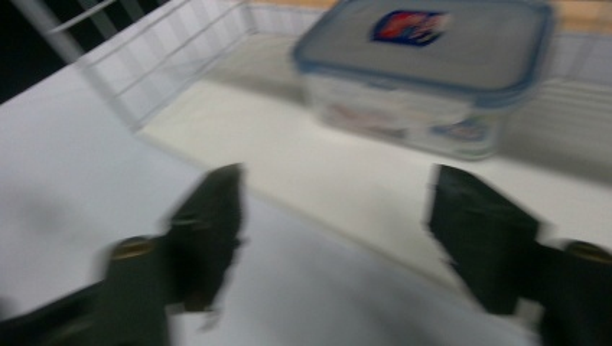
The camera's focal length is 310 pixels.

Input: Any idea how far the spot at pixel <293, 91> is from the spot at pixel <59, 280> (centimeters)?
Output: 19.7 cm
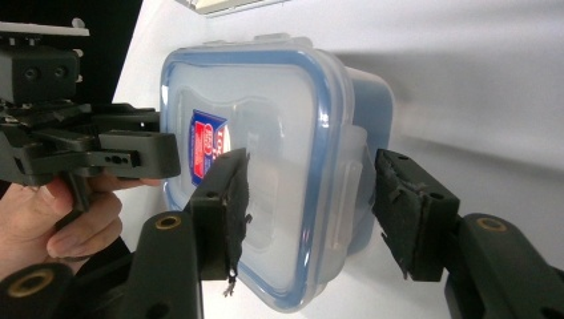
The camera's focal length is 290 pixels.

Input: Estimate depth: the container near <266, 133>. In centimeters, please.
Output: 8.7 cm
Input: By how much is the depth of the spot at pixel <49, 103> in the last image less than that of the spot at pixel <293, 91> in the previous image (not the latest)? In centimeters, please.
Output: 5.1 cm
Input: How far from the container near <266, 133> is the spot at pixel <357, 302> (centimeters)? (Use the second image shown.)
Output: 9.3 cm
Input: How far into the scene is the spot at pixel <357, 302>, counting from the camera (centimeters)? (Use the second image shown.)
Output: 13.0 cm
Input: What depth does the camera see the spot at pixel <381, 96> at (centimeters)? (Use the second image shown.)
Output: 10.7 cm
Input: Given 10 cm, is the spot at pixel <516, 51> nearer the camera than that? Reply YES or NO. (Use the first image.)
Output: NO
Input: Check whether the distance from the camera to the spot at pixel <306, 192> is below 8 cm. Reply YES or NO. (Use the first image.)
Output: NO
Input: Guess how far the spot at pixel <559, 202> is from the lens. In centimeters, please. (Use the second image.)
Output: 9.1 cm
